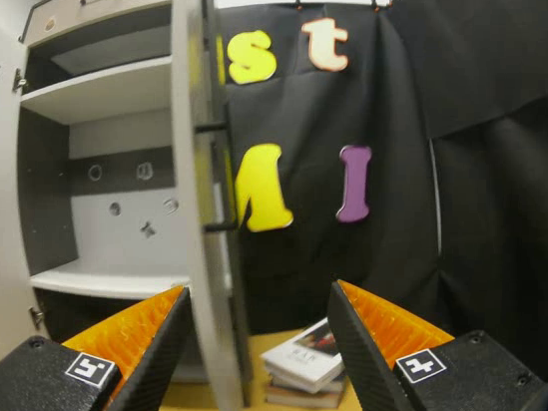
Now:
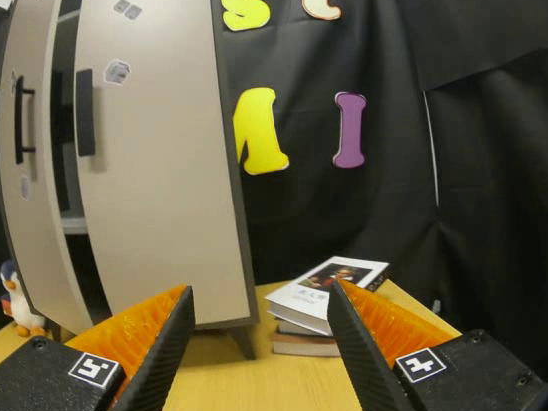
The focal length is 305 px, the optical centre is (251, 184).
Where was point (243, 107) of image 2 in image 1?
[248, 164]
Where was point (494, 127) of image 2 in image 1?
[499, 176]
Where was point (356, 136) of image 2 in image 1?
[361, 190]
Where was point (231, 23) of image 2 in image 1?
[237, 76]
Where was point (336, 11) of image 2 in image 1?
[343, 60]
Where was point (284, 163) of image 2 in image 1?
[288, 220]
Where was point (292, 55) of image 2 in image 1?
[299, 109]
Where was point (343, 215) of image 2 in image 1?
[346, 267]
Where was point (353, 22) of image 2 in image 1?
[360, 70]
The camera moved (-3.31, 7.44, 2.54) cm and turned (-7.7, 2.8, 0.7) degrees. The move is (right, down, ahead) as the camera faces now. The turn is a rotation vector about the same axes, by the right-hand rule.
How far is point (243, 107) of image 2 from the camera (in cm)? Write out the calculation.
In image 1: (248, 164)
Lens distortion: too large to triangulate
Depth by eye ≈ 93.4 cm
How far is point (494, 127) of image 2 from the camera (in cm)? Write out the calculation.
In image 1: (499, 176)
Lens distortion: too large to triangulate
Depth by eye ≈ 68.8 cm
